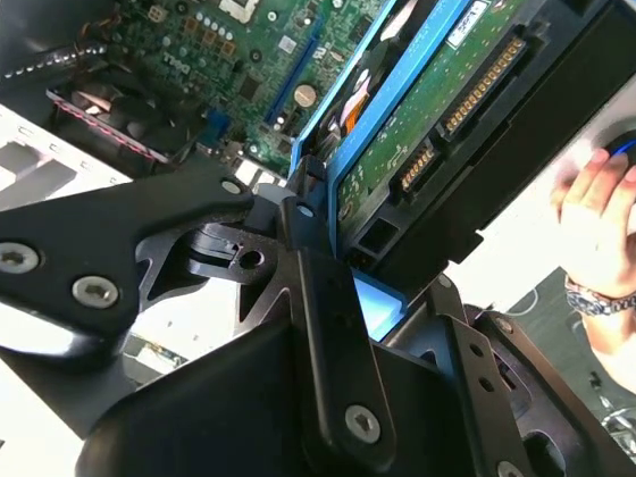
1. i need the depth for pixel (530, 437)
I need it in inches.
It's 4.1 inches away.
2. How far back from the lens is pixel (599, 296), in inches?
About 18.7 inches.
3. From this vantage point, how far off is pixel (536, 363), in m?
Somewhere near 0.113 meters.
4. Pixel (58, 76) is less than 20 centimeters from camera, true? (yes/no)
no
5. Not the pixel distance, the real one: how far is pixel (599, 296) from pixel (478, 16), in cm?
~45.8 centimeters
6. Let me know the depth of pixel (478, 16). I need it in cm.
It's 11.7 centimeters away.
